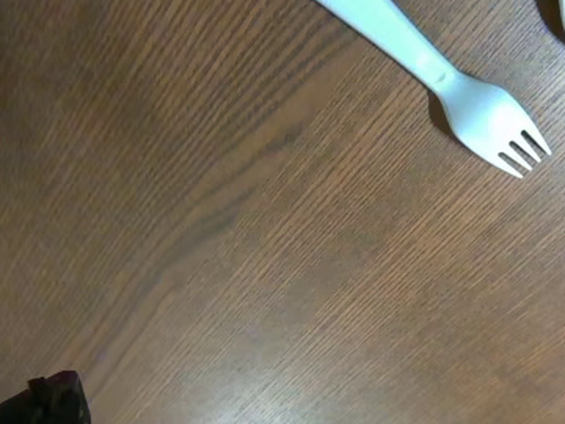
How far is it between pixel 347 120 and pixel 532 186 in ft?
0.297

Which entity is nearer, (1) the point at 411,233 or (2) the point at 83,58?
(2) the point at 83,58

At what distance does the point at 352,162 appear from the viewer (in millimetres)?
218

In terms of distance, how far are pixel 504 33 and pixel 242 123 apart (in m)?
0.109

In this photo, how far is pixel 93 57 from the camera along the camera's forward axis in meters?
0.202

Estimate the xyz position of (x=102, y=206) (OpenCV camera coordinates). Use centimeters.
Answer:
(-7.9, -0.2, 23.3)

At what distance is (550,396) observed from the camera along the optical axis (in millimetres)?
284

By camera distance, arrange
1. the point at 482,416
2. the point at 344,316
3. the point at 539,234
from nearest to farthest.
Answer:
the point at 539,234 < the point at 344,316 < the point at 482,416

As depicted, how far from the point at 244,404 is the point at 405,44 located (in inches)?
8.34

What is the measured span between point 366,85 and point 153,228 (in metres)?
0.115

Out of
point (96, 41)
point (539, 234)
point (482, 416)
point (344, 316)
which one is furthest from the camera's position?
point (482, 416)

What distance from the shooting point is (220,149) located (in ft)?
0.715

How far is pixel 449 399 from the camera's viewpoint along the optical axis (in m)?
0.287

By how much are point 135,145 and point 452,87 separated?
5.17 inches

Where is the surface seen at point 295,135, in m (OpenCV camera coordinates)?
(0.006, -0.032, 0.213)

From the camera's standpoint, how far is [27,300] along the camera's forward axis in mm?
260

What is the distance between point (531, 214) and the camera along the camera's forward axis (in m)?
0.227

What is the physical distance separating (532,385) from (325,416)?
12.1 centimetres

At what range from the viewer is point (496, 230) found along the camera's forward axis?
232 mm

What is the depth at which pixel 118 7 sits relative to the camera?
7.58 inches

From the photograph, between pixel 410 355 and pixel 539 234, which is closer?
pixel 539 234

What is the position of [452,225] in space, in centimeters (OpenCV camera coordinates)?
(8.0, 0.6, 23.1)
